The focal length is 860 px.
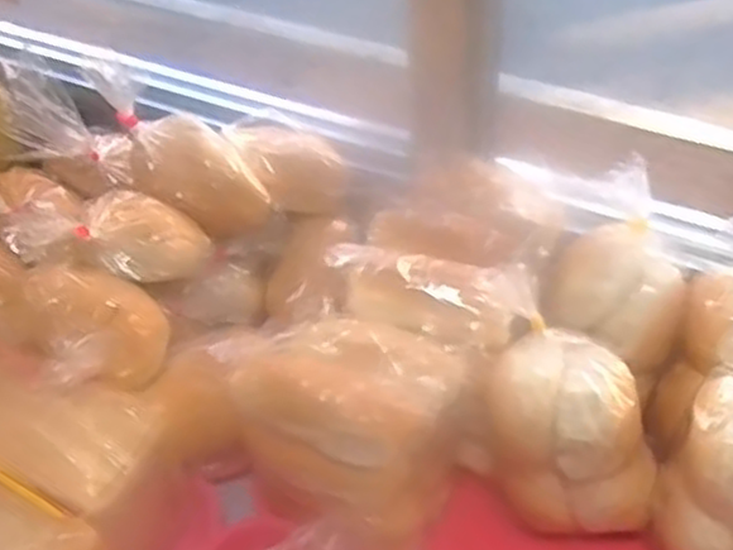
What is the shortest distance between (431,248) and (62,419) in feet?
1.00

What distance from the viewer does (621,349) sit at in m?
0.64

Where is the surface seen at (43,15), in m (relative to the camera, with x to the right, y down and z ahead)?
(-0.394, -0.315, 1.037)

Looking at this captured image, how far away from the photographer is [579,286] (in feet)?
2.08

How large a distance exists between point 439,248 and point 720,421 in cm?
23.9

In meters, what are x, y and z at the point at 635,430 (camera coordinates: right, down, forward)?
(0.180, 0.105, 0.584)

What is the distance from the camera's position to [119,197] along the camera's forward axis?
710mm

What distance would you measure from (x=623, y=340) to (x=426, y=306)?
146 mm

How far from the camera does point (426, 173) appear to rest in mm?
697

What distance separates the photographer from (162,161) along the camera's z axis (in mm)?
732

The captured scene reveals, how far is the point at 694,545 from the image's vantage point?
59.1cm

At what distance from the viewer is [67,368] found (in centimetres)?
60.6

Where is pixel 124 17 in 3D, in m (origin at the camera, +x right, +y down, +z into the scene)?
(-0.320, -0.339, 1.126)

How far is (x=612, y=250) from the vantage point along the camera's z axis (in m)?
0.64

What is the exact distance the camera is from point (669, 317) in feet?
2.07
